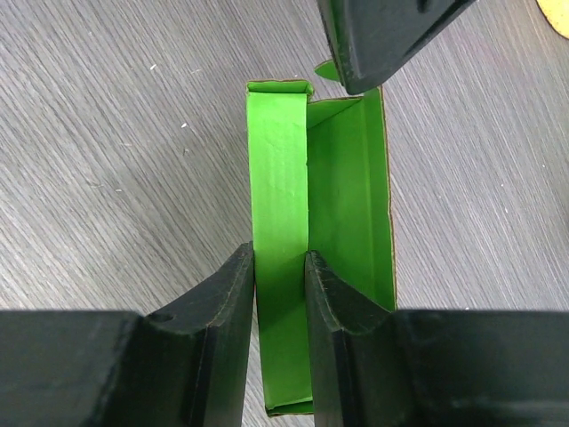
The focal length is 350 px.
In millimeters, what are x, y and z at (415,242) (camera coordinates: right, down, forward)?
(95, 21, 254)

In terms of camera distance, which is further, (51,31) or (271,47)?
(271,47)

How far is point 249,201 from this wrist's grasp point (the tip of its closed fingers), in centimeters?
6.6

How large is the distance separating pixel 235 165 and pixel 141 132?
0.174 feet

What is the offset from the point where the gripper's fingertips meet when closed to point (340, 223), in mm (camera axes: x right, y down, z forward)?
(26, -13, 2)

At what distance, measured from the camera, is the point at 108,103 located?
0.590ft

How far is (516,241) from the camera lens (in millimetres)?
295

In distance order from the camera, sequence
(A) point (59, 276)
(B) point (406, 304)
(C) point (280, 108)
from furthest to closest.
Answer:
(B) point (406, 304), (A) point (59, 276), (C) point (280, 108)

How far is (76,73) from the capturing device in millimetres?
174

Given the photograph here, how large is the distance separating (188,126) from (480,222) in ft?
0.771

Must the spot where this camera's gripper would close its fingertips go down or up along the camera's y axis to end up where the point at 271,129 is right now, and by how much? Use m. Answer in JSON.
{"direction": "up", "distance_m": 0.050}

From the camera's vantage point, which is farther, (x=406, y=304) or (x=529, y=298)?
(x=529, y=298)

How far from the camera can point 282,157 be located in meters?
0.132

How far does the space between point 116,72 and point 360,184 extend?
14.0 centimetres

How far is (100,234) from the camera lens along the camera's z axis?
0.178 meters

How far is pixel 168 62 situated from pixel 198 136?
0.043m

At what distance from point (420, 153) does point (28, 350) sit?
0.262m

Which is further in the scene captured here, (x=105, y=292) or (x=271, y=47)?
(x=271, y=47)

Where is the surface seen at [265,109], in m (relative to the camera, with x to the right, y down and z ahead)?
(-0.008, -0.039, 0.131)

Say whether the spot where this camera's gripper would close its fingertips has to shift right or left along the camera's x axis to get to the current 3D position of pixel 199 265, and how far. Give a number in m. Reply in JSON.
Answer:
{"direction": "left", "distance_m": 0.046}

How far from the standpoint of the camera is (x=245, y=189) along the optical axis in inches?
8.14

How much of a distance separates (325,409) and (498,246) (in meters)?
0.268

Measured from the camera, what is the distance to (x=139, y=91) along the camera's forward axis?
18.5 centimetres

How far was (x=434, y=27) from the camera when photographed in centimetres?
9.3

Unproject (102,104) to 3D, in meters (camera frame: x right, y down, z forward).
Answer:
(-0.095, -0.056, 0.179)

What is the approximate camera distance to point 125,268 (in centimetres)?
18.2

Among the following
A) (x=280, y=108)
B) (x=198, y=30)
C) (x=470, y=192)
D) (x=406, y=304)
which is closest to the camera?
(x=280, y=108)
